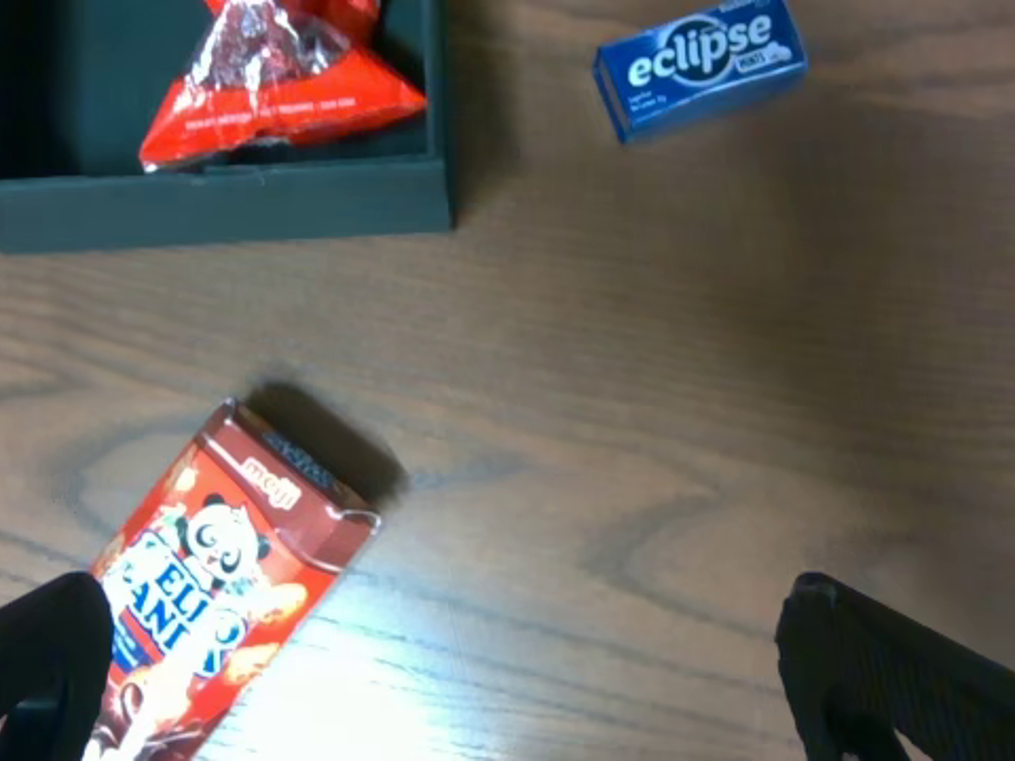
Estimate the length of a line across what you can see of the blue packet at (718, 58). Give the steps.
Physical size: about 8.0 cm
Edges: (605, 99), (797, 31)
Apparent size = sqrt((797 - 605)^2 + (99 - 31)^2) = 204 px
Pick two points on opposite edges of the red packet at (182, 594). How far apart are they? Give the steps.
Physical size: about 7.4 cm
Edges: (114, 539), (267, 663)
Apparent size = sqrt((267 - 114)^2 + (663 - 539)^2) = 197 px
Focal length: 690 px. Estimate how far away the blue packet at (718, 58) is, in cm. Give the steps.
Distance from the camera = focal length * physical size / apparent size = 690 * 8.0 / 204 = 27.1 cm
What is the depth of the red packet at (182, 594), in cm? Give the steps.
Distance from the camera = focal length * physical size / apparent size = 690 * 7.4 / 197 = 25.9 cm
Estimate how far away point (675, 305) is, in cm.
29.0
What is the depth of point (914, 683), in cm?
7.3
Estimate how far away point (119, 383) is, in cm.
29.9
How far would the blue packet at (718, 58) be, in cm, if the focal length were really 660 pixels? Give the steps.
Distance from the camera = focal length * physical size / apparent size = 660 * 8.0 / 204 = 25.9 cm
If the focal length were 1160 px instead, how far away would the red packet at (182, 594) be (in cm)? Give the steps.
Distance from the camera = focal length * physical size / apparent size = 1160 * 7.4 / 197 = 43.6 cm
